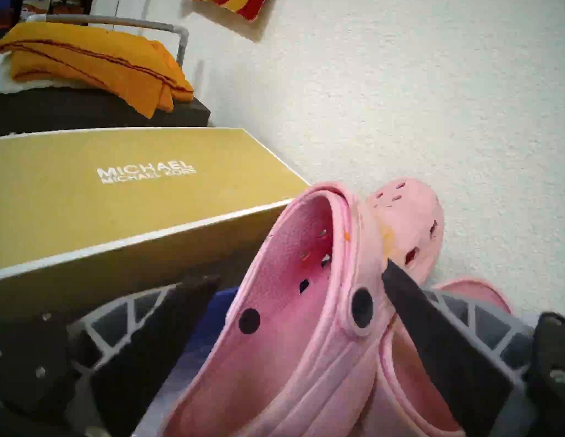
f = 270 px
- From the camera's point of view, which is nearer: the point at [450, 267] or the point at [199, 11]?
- The point at [450, 267].
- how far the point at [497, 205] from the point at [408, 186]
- 9.9 cm.
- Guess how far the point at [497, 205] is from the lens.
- 21.4 cm.
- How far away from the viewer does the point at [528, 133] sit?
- 18.5 cm.
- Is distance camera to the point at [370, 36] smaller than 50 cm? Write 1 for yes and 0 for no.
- 1
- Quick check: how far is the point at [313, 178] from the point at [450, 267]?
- 20.0 cm.
